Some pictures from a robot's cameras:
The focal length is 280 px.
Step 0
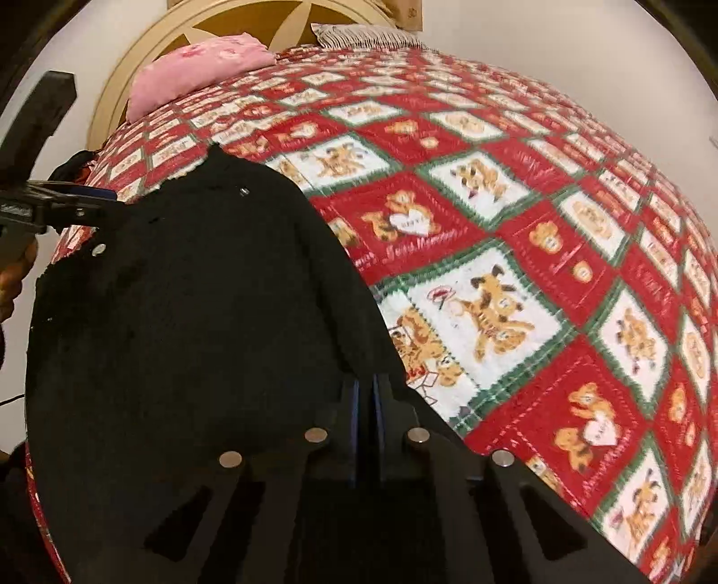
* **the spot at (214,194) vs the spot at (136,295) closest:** The spot at (136,295)
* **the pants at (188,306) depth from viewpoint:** 5.6 in
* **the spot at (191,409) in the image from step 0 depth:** 4.5 in
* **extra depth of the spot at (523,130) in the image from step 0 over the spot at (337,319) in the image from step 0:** 6.0 in
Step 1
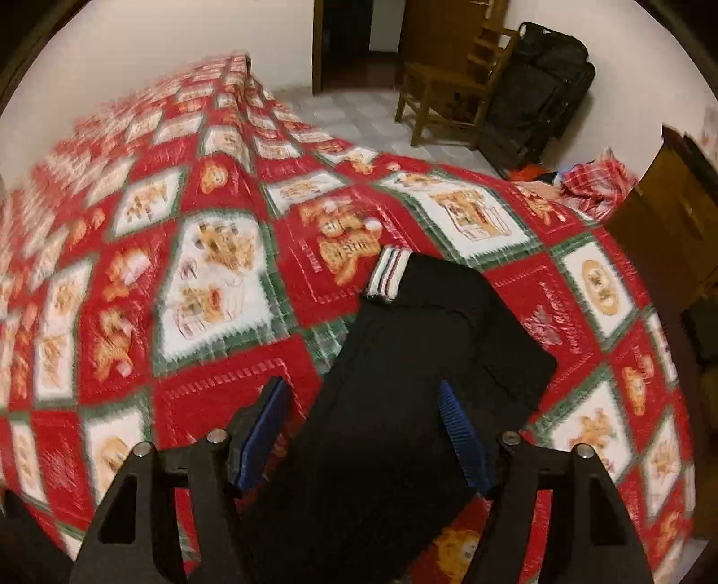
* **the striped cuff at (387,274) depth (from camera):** 5.8 in
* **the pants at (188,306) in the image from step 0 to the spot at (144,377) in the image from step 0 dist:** 2.0 in
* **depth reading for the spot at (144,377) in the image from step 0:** 4.7 in
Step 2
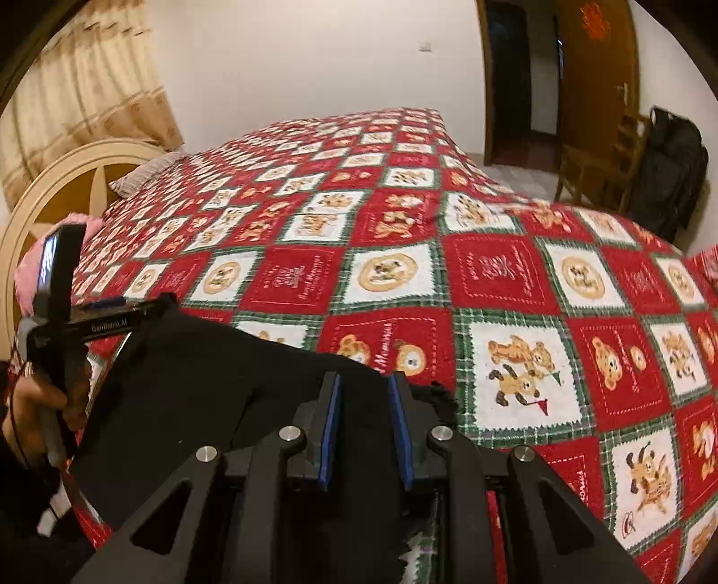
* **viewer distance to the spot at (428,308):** 7.4 in
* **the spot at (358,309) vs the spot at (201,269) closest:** The spot at (358,309)
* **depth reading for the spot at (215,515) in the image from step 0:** 1.6 in
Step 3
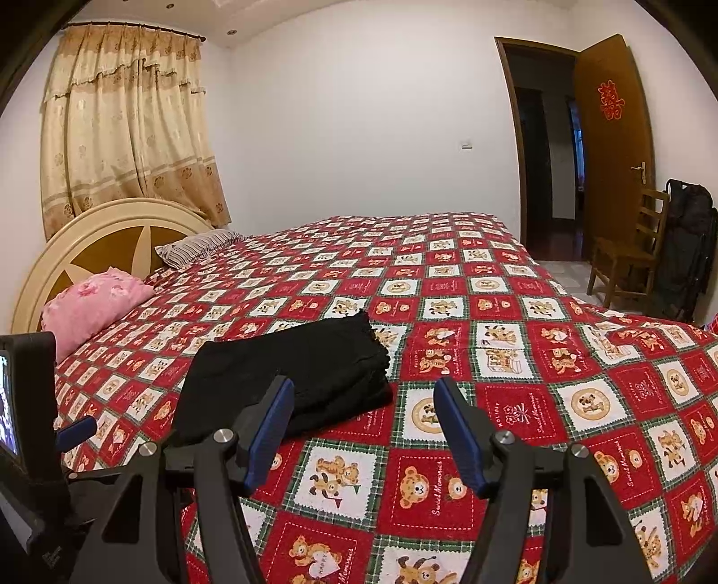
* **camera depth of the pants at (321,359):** 14.3 in
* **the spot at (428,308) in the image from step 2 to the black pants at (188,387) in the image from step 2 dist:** 7.2 in
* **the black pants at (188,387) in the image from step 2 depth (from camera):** 6.6 in
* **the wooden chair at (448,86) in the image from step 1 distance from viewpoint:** 38.1 in
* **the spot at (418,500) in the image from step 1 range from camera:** 3.9 in
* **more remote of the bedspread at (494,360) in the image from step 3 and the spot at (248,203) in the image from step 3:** The spot at (248,203) in the image from step 3
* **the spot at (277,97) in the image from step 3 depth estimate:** 68.9 in
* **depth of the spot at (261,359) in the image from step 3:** 15.5 in
